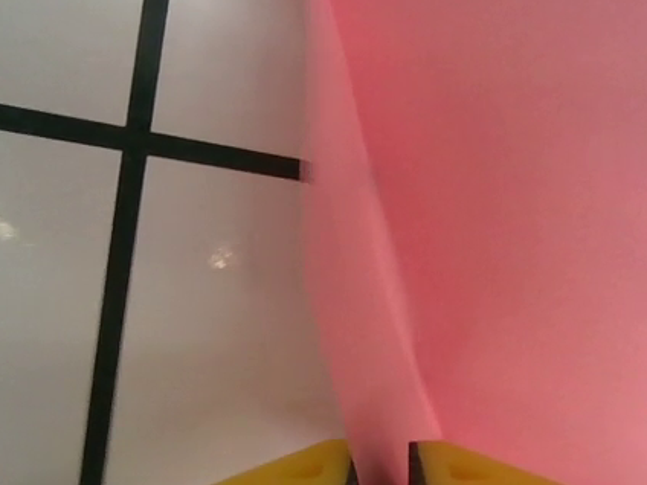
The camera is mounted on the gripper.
lens-to-pixel x=582, y=395 distance: 13 centimetres
pixel x=551, y=363 depth (from camera): 13 centimetres
distance camera to pixel x=235, y=122: 11 centimetres
